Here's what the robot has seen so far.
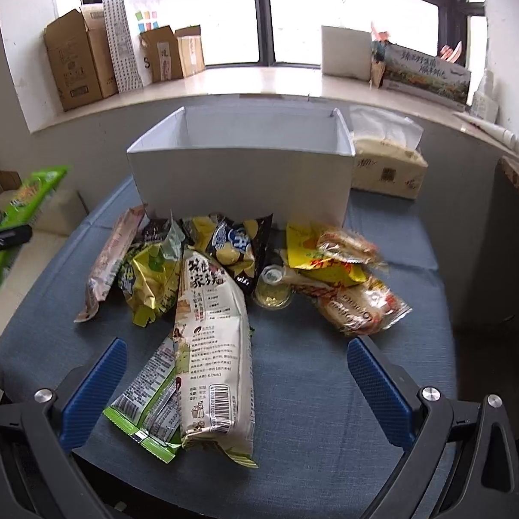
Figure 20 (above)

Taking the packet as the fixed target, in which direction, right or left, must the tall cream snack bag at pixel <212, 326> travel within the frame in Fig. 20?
left

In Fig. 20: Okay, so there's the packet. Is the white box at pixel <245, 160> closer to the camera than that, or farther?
farther

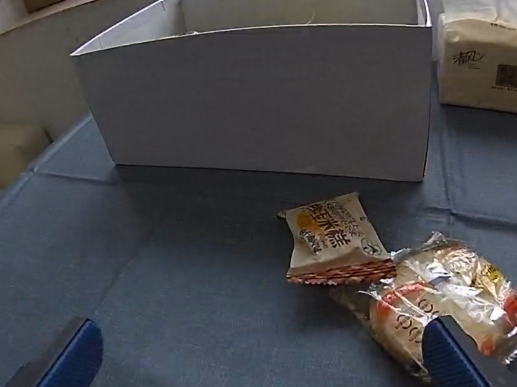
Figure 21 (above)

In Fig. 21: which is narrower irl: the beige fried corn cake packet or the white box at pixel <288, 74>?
the beige fried corn cake packet

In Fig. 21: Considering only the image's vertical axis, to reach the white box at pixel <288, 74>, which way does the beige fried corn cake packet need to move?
up

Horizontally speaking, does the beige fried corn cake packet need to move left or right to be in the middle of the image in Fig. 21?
left

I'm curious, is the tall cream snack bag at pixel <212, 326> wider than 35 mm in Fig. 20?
yes

